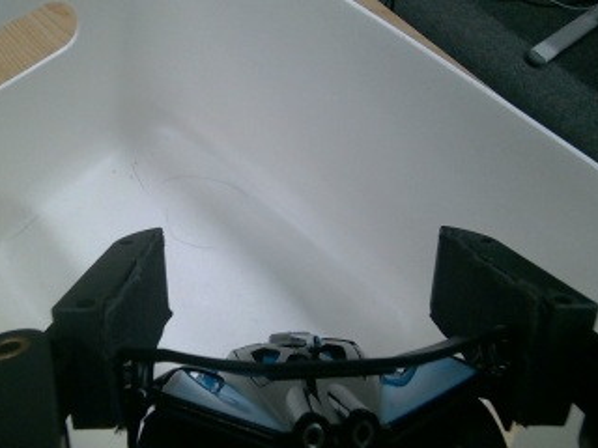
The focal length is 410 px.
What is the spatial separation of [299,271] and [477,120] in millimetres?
141

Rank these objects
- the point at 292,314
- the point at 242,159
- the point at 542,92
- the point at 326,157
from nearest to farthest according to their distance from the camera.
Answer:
the point at 326,157 → the point at 292,314 → the point at 242,159 → the point at 542,92

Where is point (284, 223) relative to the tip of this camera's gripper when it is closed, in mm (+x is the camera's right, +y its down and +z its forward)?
(-9, -7, 157)

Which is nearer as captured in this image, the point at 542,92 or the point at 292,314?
the point at 292,314

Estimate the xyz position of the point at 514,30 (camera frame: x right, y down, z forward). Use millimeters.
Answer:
(757, -684, 1493)

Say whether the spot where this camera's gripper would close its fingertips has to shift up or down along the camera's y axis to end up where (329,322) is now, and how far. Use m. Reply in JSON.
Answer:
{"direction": "down", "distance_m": 0.053}

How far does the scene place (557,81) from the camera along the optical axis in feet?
4.658

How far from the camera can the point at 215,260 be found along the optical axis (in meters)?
0.253

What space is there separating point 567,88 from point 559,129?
191 mm

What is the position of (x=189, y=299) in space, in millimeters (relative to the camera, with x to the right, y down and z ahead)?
(-66, 46, 240)

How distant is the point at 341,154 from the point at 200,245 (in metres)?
0.106

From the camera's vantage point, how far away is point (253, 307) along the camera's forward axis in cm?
24.6

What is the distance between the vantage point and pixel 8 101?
7.35 inches

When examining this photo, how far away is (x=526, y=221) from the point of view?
0.170m

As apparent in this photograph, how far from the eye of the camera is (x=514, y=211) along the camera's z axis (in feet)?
0.560

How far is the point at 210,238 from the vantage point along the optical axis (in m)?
0.258

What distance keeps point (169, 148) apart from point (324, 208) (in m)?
0.117

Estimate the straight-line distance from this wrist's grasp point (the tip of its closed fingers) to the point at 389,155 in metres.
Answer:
0.100

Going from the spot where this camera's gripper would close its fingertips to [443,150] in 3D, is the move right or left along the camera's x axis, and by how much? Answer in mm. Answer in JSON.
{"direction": "right", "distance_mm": 60}

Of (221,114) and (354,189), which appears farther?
(221,114)

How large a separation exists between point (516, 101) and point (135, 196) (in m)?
1.395

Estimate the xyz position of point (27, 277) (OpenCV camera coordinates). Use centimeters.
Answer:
(-16.1, 3.2, 22.7)

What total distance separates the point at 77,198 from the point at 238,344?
0.458 feet

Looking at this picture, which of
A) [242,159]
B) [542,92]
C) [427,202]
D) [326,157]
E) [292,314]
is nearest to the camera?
[427,202]

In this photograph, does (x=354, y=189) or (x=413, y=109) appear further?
(x=354, y=189)

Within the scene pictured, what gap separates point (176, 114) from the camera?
0.890 feet

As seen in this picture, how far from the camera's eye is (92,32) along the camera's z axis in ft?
0.657
